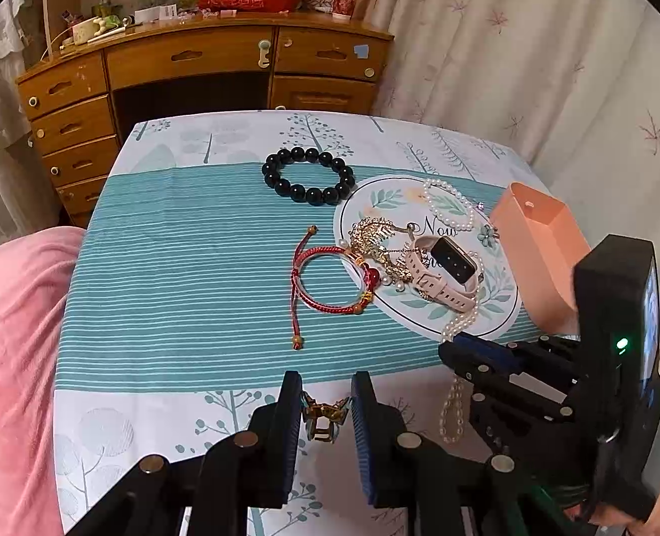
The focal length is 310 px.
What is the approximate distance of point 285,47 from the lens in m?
0.73

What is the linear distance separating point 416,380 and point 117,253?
0.861 ft

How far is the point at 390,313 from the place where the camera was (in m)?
0.23

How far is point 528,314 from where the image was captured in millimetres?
263

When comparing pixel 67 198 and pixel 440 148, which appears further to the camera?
pixel 67 198

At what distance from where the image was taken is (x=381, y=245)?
274 mm

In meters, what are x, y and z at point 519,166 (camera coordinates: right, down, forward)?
(0.353, -0.199, 0.478)

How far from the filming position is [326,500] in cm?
14.6

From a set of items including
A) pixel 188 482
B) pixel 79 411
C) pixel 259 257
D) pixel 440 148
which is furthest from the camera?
pixel 440 148

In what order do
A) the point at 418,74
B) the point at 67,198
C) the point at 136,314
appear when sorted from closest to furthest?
the point at 136,314, the point at 418,74, the point at 67,198

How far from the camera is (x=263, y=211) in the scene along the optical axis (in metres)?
0.27

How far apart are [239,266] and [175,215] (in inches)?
3.45

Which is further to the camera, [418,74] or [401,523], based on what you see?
[418,74]

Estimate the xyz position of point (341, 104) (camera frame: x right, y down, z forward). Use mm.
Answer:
(40, -551, 935)

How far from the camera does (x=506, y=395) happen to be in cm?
13.6

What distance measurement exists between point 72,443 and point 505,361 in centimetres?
29.4

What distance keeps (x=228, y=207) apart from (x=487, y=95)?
66.2 cm

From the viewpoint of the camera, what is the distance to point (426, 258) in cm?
27.5

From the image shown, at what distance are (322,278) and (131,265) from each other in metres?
0.16

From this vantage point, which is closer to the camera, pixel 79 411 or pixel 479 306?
pixel 79 411

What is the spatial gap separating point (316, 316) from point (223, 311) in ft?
0.22

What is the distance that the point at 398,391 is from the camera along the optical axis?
198mm

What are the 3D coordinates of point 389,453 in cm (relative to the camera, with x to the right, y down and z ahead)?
(1.7, 4.9, 7.1)
